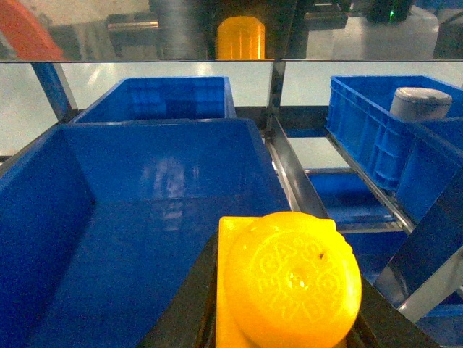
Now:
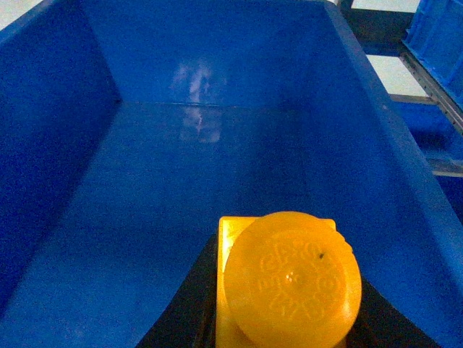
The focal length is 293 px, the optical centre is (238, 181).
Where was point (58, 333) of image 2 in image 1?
out of view
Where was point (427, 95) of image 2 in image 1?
[348, 166]
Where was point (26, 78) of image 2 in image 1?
[24, 201]
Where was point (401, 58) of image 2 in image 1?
[327, 138]
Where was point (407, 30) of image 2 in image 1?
[326, 118]
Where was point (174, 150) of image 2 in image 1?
[143, 240]
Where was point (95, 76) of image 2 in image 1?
[75, 187]
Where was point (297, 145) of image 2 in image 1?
hidden
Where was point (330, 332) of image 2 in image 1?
on the gripper
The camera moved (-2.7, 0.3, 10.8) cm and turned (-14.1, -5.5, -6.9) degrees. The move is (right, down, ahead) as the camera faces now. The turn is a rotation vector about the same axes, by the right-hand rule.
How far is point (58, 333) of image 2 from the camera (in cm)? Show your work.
Same point in image 1: out of view, so can't triangulate
Depth ≈ 25.7 cm
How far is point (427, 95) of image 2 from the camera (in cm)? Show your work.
Same point in image 1: (348, 166)
Lens distortion: small
Corrected for the turn = (348, 166) rotated by (14.1, 5.5, 6.9) degrees = (392, 106)
Shift in x = 392 - 427 = -35 px
Pixels from centre = 392 - 238 = 154 px
Depth = (focal length × move right - pixels from centre × move ahead) / shift = (293 × (-2.7) - 154 × 10.8) / (-35) = (-791.1 - 1663.2) / (-35) = -2454.3 / (-35) = 70.1 cm
